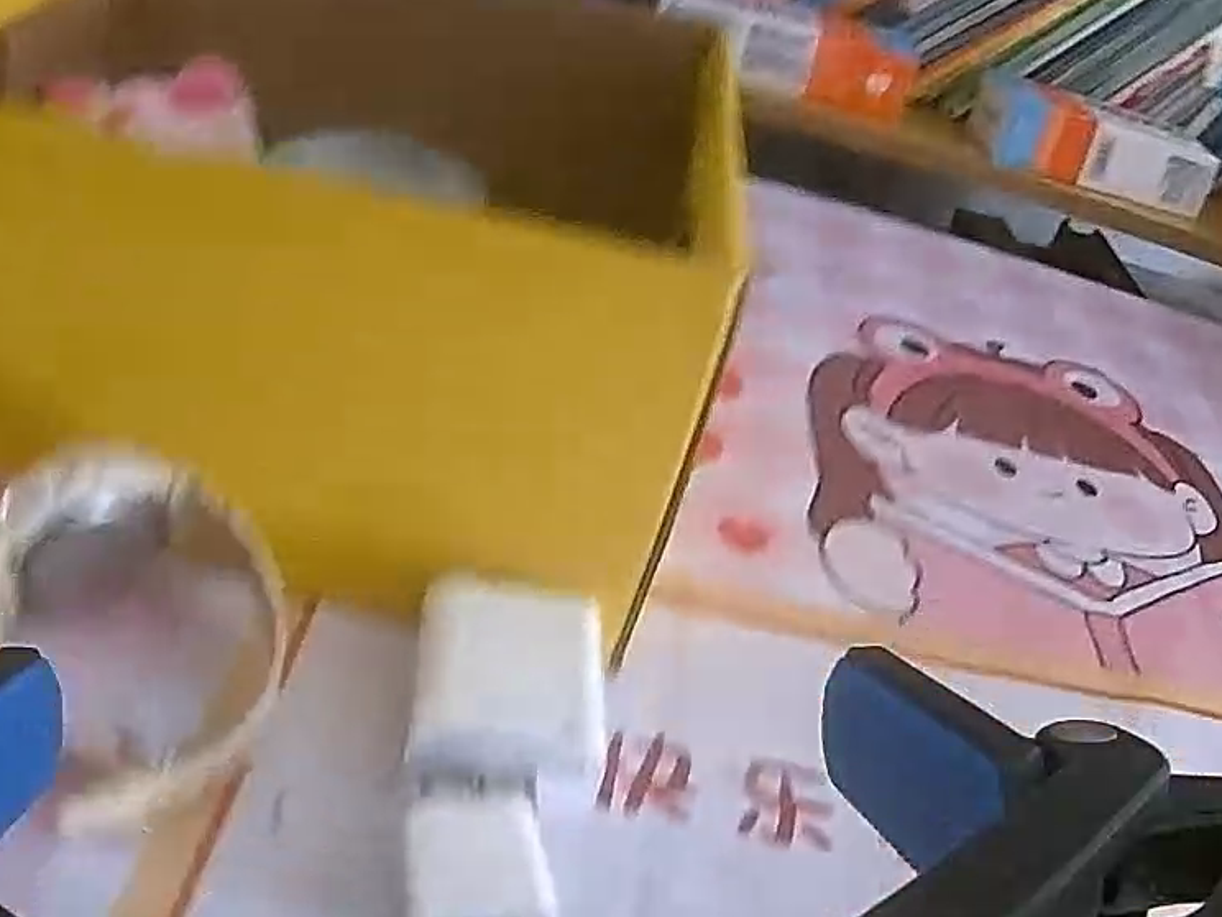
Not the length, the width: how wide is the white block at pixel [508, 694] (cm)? 4.3
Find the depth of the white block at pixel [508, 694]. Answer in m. 0.265
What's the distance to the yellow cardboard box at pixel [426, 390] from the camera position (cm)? 27.4
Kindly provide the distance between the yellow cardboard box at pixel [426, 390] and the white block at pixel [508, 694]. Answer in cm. 7.0
